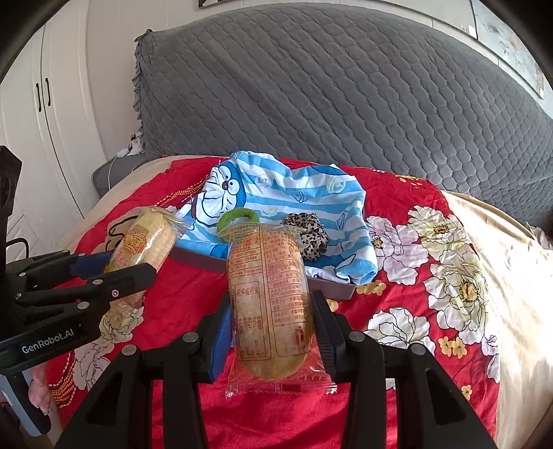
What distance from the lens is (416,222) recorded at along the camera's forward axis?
13.36 inches

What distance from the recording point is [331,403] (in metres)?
0.168

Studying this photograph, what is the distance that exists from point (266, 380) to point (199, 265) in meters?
0.263

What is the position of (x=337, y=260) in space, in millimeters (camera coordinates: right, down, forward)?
(84, 26, 278)

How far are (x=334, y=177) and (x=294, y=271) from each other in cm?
30.7

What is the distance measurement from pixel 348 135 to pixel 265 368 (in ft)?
2.079

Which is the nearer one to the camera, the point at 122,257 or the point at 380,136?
the point at 122,257

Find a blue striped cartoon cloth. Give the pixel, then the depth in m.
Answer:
[287, 193], 0.422 m

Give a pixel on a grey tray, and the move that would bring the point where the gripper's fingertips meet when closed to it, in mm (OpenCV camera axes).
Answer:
[332, 288], offset (70, 22, 122)

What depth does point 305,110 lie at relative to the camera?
534mm

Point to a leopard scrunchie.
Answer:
(308, 235)

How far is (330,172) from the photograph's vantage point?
0.363 metres

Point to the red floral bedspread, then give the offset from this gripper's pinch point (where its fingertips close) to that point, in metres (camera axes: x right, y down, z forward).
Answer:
(432, 263), offset (0.255, -0.001, 0.145)

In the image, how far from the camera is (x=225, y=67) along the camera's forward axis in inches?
19.43

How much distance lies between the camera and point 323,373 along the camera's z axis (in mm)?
85

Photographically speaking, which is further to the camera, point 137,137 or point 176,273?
point 137,137

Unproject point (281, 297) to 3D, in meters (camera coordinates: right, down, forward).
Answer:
(0.003, 0.026, 0.096)

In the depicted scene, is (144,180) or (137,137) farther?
(137,137)

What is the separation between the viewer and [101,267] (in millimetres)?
130

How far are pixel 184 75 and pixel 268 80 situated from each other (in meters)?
0.315

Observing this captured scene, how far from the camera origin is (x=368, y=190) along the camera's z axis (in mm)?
428
